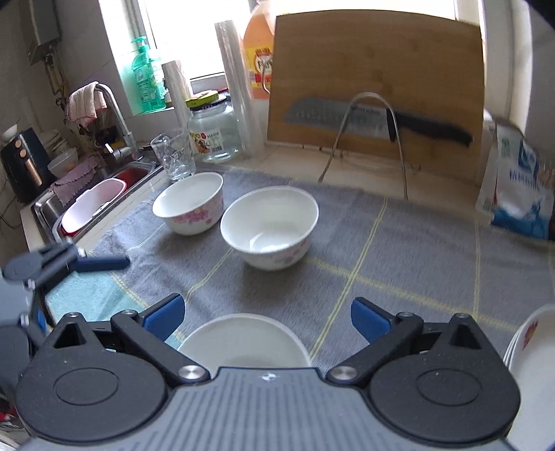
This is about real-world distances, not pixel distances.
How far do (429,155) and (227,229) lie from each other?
29.7 centimetres

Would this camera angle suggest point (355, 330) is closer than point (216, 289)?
Yes

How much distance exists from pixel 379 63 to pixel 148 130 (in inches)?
30.95

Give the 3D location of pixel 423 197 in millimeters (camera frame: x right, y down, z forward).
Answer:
(240, -63, 345)

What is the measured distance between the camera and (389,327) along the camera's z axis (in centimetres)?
8.5

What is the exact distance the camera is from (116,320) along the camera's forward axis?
0.076 metres

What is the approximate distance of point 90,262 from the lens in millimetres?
187

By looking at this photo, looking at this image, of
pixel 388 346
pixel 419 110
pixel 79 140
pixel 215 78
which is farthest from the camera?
pixel 79 140

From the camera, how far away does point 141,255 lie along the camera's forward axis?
0.353m

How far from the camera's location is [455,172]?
0.288 meters

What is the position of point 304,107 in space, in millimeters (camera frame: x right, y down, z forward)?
(59, -214, 382)

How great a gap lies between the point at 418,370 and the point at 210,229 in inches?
13.80

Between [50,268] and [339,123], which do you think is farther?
[339,123]

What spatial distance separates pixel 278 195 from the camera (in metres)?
0.326

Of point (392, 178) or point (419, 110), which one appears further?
point (392, 178)

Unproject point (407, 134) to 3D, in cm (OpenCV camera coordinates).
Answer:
(19.7, -14.7, 30.6)

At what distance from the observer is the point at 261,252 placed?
0.816ft

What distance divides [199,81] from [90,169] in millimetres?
630

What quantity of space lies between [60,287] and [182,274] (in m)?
0.260

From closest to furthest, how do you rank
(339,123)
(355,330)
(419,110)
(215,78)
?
(355,330), (419,110), (339,123), (215,78)

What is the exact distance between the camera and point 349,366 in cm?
5.7

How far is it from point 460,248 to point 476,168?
0.121 m

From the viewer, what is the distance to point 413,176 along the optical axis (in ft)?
1.282
